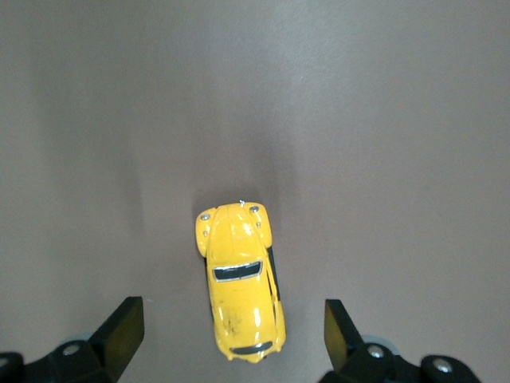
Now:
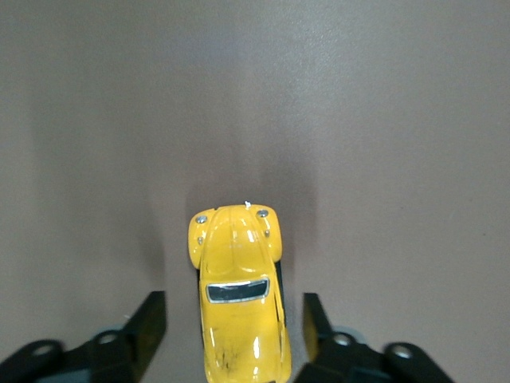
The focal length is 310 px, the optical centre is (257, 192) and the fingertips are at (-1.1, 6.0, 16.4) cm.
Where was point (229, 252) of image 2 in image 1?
[229, 242]
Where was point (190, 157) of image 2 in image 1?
[189, 163]
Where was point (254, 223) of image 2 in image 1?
[248, 218]
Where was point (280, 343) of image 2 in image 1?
[274, 312]
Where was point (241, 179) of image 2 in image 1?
[234, 180]
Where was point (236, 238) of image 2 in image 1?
[234, 230]
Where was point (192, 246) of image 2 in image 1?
[199, 238]
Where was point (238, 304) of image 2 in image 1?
[238, 281]
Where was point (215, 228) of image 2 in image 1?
[217, 223]
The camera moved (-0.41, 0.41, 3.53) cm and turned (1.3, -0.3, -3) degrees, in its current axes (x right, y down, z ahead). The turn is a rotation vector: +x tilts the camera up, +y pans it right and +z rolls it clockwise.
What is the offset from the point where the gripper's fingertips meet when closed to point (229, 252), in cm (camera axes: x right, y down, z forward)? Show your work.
Same point in image 1: (229, 242)
Lens distortion: small
With the camera's turn undone = (229, 242) rotated by (-1.3, 0.3, 3) degrees = (228, 248)
Parallax in y = 248 − 252 = -4 px, too small to triangulate
Estimated depth ≈ 14.5 cm
Right of the camera = (x − centre x) × depth ÷ focal length = (229 − 257) × 14.5 ÷ 310 = -1.3 cm
Down from the camera = (y − centre y) × depth ÷ focal length = (252 − 192) × 14.5 ÷ 310 = 2.8 cm
From the fingertips = (right, down, depth) − fingertips = (-1.3, 2.8, 14.5) − (-1.1, 6.0, 16.4) = (-0.2, -3.2, -1.9) cm
Would the fingertips close on that exact spot? no
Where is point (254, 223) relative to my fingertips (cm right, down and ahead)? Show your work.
Same point in image 1: (248, 218)
Lens distortion: small
With the camera's turn undone = (248, 218) rotated by (-1.3, 0.3, 3) degrees = (248, 225)
Parallax in x = 248 − 254 = -6 px, too small to triangulate
Estimated depth ≈ 15.1 cm
Right of the camera = (x − centre x) × depth ÷ focal length = (254 − 257) × 15.1 ÷ 310 = -0.1 cm
Down from the camera = (y − centre y) × depth ÷ focal length = (223 − 192) × 15.1 ÷ 310 = 1.5 cm
From the fingertips = (right, down, depth) − fingertips = (-0.1, 1.5, 15.1) − (-1.1, 6.0, 16.4) = (1.0, -4.5, -1.3) cm
Would the fingertips close on that exact spot? no
